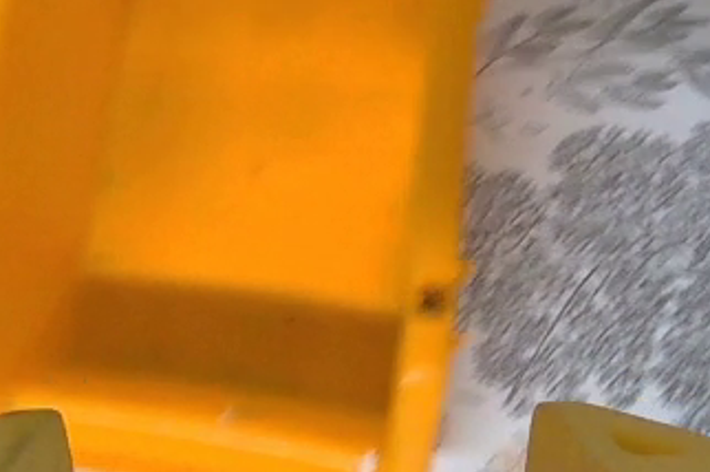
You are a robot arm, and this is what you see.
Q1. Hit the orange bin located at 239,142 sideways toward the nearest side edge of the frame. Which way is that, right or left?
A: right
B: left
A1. B

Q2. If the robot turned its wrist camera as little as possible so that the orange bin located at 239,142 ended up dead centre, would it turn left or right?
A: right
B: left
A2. B

